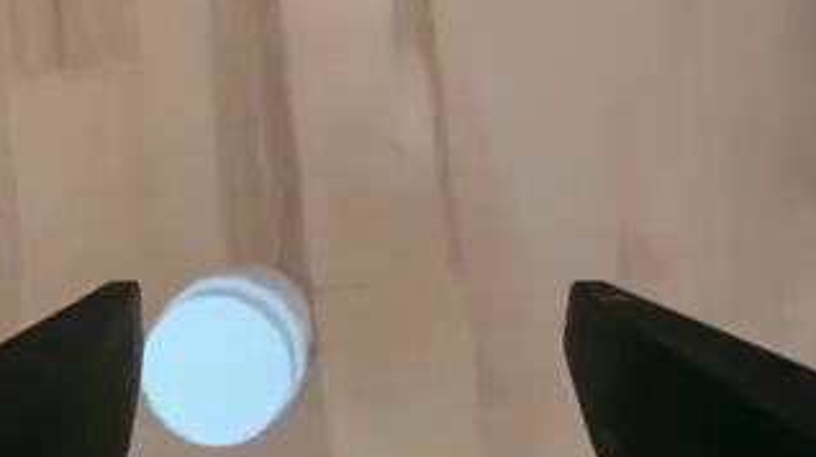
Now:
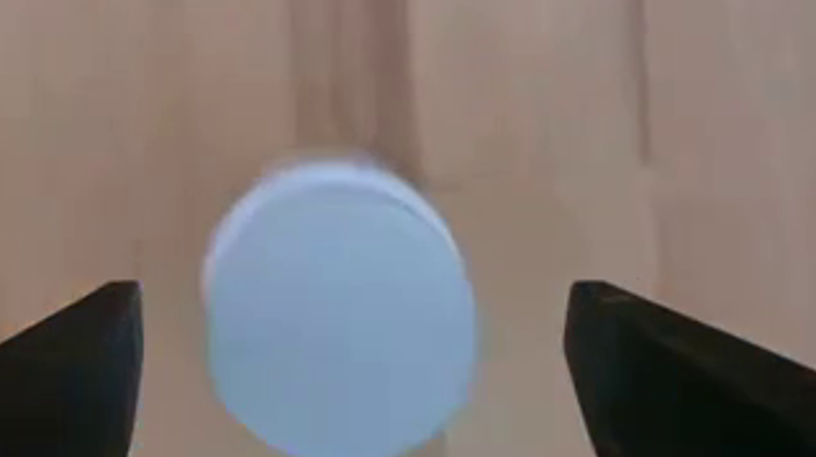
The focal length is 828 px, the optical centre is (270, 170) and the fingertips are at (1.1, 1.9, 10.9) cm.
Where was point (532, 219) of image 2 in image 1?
[384, 314]
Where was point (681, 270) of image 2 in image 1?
[489, 347]
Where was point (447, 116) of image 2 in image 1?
[326, 250]
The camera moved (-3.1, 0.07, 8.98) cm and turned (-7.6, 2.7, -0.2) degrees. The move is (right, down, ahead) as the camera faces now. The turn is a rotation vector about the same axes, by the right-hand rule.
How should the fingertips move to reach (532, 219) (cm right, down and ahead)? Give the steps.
In image 1: (384, 314)
Lens distortion: small
Without the rotation = (384, 314) rotated by (7.6, -2.7, 0.2) degrees = (343, 203)
Parallax in x = 343 - 532 = -189 px
Pixels from centre = 343 - 270 = 73 px
Depth = (focal length · move right - pixels from centre · move ahead) / parallax = (828 · (-3.1) - 73 · 8.98) / (-189) = (-2566.8 - 655.54) / (-189) = -3222.34 / (-189) = 17.0 cm
Right of the camera = (x - centre x) · depth / focal length = (532 - 270) · 17.0 / 828 = 5.4 cm
Down from the camera = (y - centre y) · depth / focal length = (219 - 170) · 17.0 / 828 = 1.0 cm
From the fingertips = (right, down, depth) - fingertips = (5.4, 1.0, 17.0) - (1.1, 1.9, 10.9) = (4.3, -0.9, 6.1) cm
Would closing now pinch that exact spot? no
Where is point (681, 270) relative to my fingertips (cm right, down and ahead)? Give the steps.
In image 1: (489, 347)
Lens distortion: small
Without the rotation = (489, 347) rotated by (7.6, -2.7, 0.2) degrees = (444, 234)
Parallax in x = 444 - 681 = -237 px
Pixels from centre = 444 - 270 = 174 px
Depth = (focal length · move right - pixels from centre · move ahead) / parallax = (828 · (-3.1) - 174 · 8.98) / (-237) = (-2566.8 - 1562.52) / (-237) = -4129.32 / (-237) = 17.4 cm
Right of the camera = (x - centre x) · depth / focal length = (681 - 270) · 17.4 / 828 = 8.6 cm
Down from the camera = (y - centre y) · depth / focal length = (270 - 170) · 17.4 / 828 = 2.1 cm
From the fingertips = (right, down, depth) - fingertips = (8.6, 2.1, 17.4) - (1.1, 1.9, 10.9) = (7.5, 0.2, 6.5) cm
Would closing now pinch that exact spot? no
